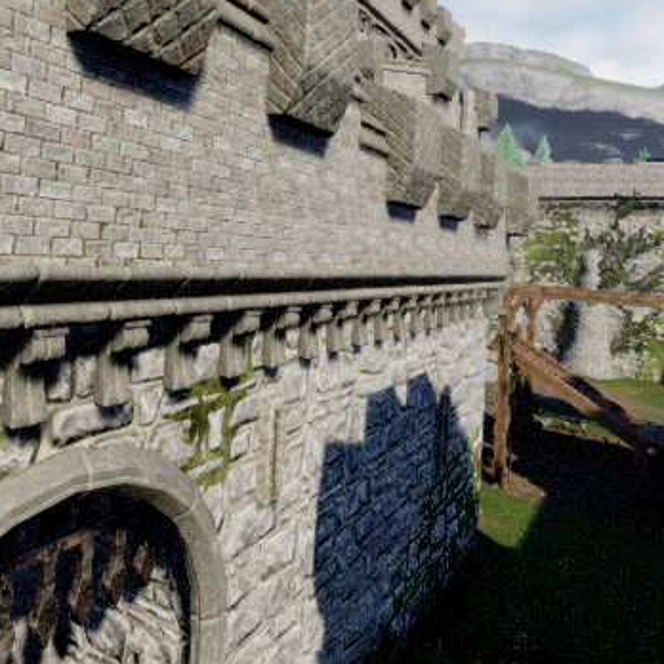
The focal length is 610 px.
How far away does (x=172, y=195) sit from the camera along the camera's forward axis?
573 cm

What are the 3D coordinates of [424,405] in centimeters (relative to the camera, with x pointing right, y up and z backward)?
(207, -158, -1539)

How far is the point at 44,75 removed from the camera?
4215 millimetres

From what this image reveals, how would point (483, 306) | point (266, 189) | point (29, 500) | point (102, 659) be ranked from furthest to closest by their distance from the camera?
point (483, 306)
point (102, 659)
point (266, 189)
point (29, 500)

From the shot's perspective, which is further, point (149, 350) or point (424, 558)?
point (424, 558)

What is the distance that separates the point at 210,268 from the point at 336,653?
8546 millimetres

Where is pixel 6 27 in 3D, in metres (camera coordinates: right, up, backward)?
(-2.36, 2.19, -3.86)

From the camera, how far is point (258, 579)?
30.2ft

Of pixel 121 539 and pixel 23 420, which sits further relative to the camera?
pixel 121 539

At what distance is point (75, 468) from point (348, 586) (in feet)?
25.9

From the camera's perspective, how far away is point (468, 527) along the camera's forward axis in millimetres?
20269

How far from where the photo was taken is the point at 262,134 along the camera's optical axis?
274 inches

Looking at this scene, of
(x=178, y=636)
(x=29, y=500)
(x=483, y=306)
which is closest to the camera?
(x=29, y=500)

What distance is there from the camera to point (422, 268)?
1279 cm

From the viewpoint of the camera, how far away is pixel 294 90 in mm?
6799

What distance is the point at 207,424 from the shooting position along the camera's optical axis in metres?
7.61

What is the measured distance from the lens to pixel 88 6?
163 inches

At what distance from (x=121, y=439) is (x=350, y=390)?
5659 mm

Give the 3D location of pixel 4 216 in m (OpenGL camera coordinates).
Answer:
(-2.41, 0.84, -4.14)

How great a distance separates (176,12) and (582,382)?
90.6 ft

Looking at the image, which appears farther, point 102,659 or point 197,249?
point 102,659

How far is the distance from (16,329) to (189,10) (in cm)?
309

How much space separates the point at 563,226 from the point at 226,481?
48275 millimetres
